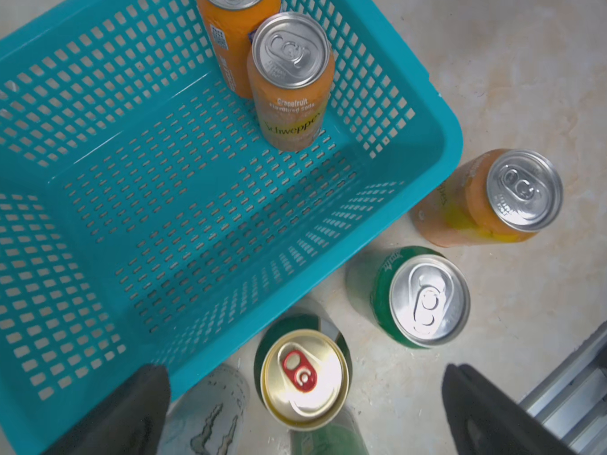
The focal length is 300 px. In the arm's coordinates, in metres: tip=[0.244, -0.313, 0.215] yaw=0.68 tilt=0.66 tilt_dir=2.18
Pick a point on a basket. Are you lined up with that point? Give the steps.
Basket: at (456, 137)
Where the gripper would land, going straight down: (288, 316)
Offset right in the picture ≈ 0.120 m
Offset up in the picture ≈ 0.115 m
Picture right, in the arm's axes = (cos(yaw), sin(yaw)) = (cos(0.68), sin(0.68)) = (0.778, 0.629)
Picture up, in the arm's axes = (-sin(yaw), cos(yaw)) = (-0.629, 0.778)
Move = offset right × picture right + offset up × picture up = 0.120 × (0.778, 0.629) + 0.115 × (-0.629, 0.778) = (0.021, 0.165) m
Goal = tip + move = (0.244, -0.313) + (0.021, 0.165) = (0.265, -0.148) m
Length of the move = √(0.021² + 0.165²) = 0.166 m
Lined up (within 0.02 m)? 0.166 ≥ 0.02, so no
